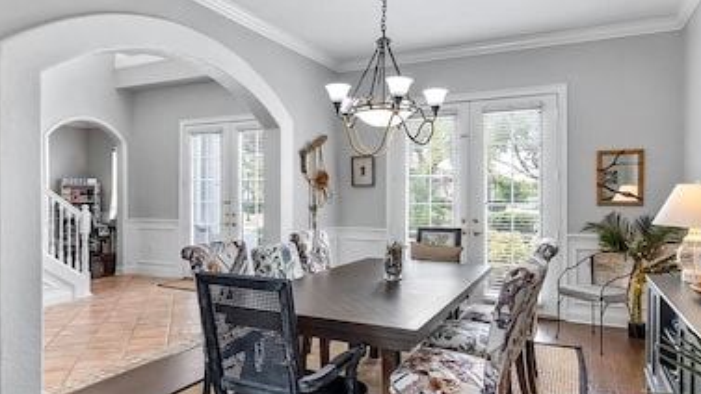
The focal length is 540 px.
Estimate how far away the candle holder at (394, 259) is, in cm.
337.5
